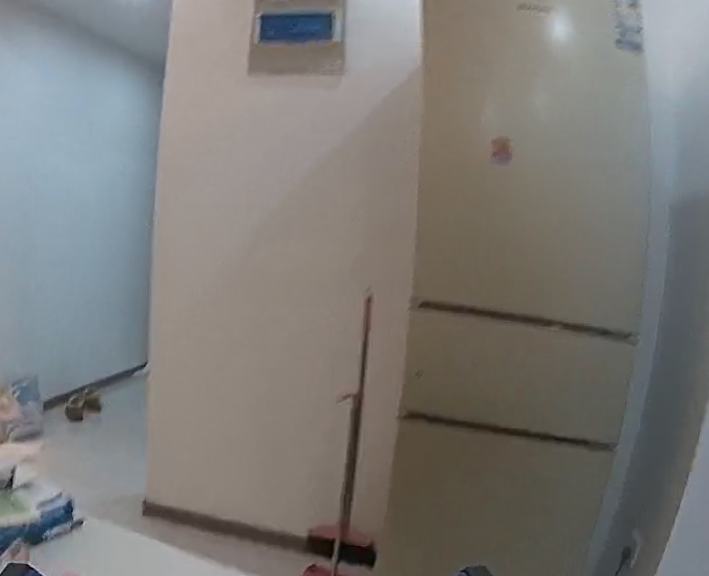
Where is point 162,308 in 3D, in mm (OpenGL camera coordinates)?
(-655, -61, -1857)

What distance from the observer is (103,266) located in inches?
132.09

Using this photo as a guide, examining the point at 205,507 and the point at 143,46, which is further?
the point at 143,46

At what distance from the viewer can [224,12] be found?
1768mm

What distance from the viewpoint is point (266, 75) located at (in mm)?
1751

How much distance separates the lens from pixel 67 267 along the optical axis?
301.3 centimetres

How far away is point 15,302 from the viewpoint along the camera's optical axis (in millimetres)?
2614

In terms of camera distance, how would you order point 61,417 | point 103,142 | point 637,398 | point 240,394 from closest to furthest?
point 637,398
point 240,394
point 61,417
point 103,142

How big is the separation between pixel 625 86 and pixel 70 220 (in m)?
2.957

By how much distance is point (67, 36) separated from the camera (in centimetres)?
281.3

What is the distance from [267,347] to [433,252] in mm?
781

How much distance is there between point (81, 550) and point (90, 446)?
2300 millimetres

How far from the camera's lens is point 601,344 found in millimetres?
1125

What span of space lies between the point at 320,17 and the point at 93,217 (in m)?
2.179

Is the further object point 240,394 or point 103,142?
point 103,142

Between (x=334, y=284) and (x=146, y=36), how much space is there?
2411 mm

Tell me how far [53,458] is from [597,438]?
2318 millimetres

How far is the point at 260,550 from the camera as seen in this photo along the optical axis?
5.693 feet

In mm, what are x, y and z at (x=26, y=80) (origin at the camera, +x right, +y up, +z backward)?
(-1673, 1233, -2538)

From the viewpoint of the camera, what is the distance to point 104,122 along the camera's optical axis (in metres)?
3.237

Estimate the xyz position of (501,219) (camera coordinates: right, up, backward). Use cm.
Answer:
(31.1, 15.3, -116.0)

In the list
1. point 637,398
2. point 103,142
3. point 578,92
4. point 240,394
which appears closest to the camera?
point 578,92

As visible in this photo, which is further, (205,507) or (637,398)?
(205,507)
